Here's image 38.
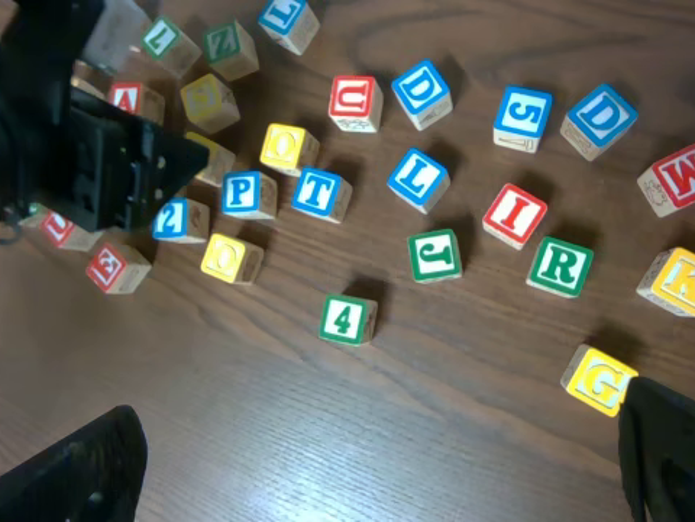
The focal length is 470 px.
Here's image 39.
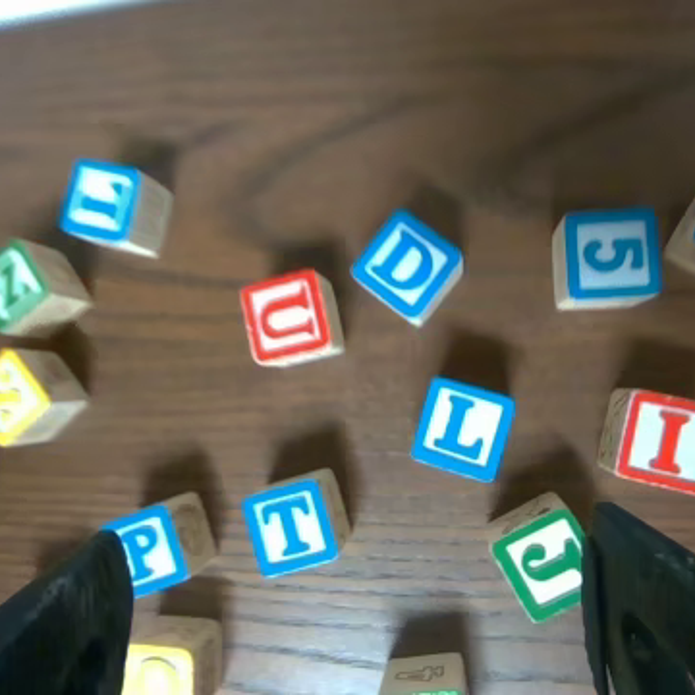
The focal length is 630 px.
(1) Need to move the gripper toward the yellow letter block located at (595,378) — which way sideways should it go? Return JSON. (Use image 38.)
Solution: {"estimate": "right"}
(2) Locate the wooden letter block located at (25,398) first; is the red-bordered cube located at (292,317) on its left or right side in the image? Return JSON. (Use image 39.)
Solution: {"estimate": "right"}
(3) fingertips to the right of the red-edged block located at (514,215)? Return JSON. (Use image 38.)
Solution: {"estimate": false}
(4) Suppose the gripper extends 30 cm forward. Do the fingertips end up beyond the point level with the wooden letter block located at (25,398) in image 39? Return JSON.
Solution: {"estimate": true}
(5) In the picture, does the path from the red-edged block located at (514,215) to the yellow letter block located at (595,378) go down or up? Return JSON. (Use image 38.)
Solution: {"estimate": "down"}
